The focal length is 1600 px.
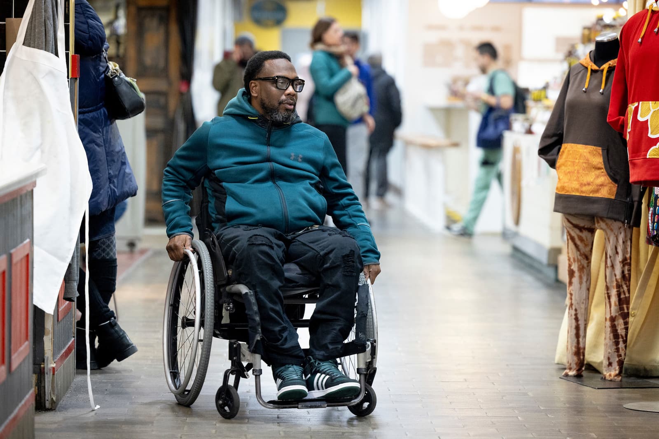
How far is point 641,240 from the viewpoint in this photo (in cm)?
670

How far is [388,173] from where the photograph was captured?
24.5 meters

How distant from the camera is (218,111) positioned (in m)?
15.0

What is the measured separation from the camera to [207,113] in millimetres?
17751

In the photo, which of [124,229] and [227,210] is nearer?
[227,210]

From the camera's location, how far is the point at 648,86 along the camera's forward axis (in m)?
5.59

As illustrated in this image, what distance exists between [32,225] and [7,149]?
0.54 metres

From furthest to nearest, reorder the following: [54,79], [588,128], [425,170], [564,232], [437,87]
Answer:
[437,87] > [425,170] > [564,232] > [588,128] > [54,79]

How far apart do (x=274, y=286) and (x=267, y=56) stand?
0.99 metres

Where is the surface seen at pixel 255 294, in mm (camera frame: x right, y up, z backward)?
(-237, -240, -5109)

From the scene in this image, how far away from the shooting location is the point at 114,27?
45.6ft

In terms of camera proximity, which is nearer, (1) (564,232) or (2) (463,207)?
(1) (564,232)

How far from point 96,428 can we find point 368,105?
789cm

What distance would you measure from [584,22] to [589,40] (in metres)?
8.12

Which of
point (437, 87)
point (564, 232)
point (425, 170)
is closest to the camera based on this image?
point (564, 232)

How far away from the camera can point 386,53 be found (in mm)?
26395

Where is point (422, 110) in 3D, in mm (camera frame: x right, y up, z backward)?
(1172, 1371, -20147)

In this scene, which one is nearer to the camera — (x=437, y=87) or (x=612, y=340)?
(x=612, y=340)

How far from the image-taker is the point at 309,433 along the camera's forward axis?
5123 mm

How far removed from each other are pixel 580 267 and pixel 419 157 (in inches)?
420

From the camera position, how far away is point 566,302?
261 inches

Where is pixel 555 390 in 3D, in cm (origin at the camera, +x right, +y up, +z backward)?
(87, -66, -615)

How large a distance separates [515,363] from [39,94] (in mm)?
2670
